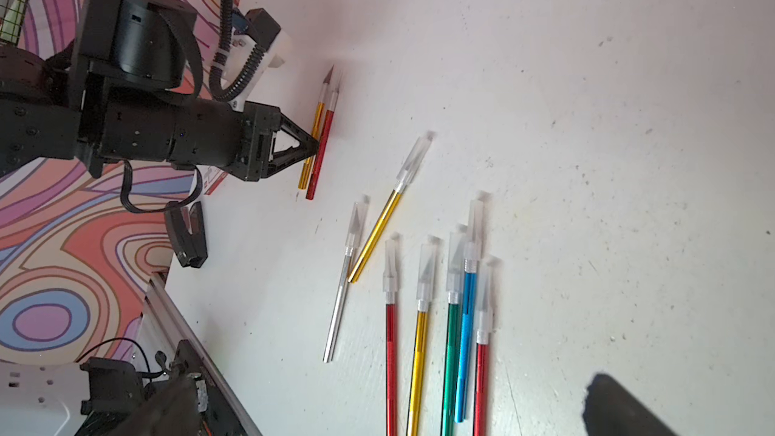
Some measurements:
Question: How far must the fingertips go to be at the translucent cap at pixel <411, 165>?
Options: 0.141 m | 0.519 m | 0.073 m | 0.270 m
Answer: 0.270 m

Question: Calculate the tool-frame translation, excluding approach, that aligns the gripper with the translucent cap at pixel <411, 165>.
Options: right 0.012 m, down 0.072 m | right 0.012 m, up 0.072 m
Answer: right 0.012 m, down 0.072 m

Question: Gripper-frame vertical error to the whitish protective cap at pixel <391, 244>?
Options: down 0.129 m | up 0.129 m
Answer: down 0.129 m

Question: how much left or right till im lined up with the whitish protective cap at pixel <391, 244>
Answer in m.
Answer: left 0.005 m

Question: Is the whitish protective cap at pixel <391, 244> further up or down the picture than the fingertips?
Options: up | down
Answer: up

